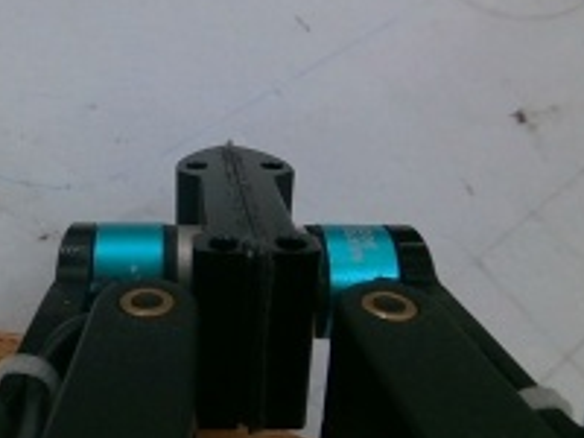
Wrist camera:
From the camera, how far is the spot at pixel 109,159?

I'd say 12.7 centimetres.

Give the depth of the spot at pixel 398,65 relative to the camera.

About 15.8 centimetres from the camera.

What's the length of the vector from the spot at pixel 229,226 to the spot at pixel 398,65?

Close to 9.9 centimetres.

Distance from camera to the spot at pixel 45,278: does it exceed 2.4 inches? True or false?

True.

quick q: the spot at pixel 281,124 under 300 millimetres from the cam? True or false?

True.

